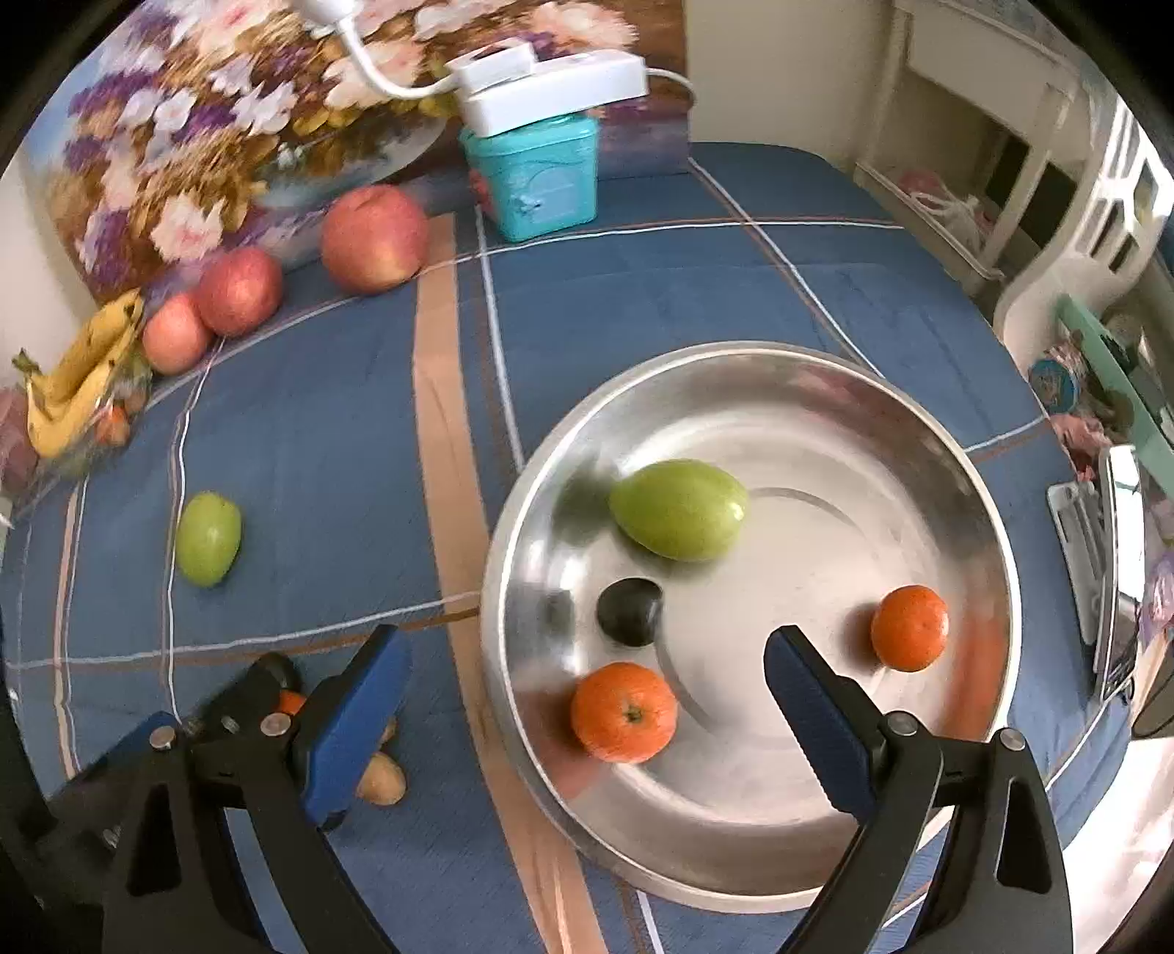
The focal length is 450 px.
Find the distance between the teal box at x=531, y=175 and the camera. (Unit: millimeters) 228 mm
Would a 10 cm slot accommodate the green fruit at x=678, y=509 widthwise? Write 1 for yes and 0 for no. 1
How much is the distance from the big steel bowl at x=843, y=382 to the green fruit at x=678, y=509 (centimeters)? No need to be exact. 11 cm
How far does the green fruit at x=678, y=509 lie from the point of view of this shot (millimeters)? 160 mm
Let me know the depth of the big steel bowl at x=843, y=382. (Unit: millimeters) 182 mm
